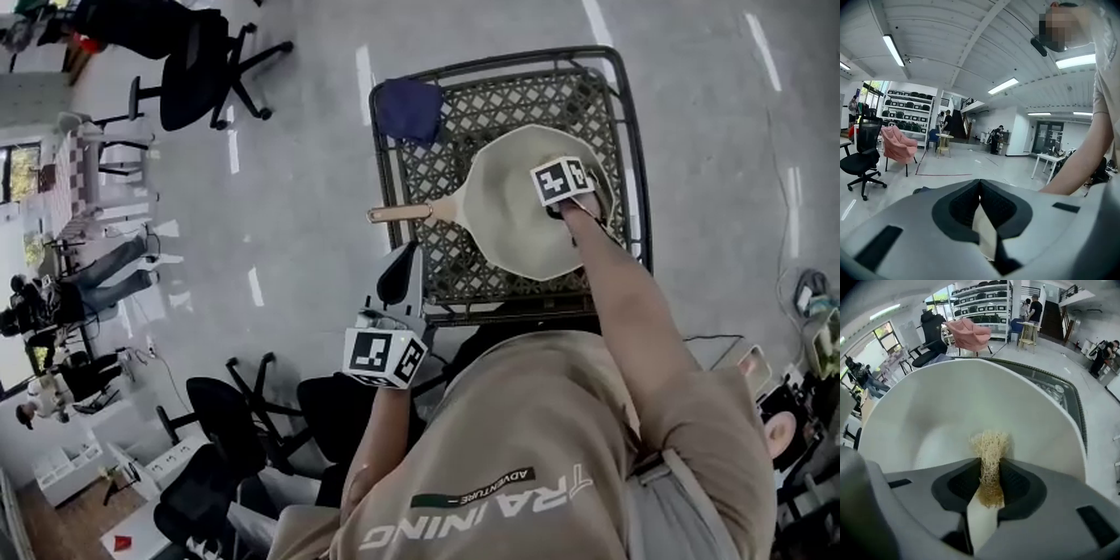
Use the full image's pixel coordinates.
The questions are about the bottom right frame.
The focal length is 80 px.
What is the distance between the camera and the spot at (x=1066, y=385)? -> 0.17 m
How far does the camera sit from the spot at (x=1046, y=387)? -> 0.19 m
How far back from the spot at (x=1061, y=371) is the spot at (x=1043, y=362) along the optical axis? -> 0.19 m
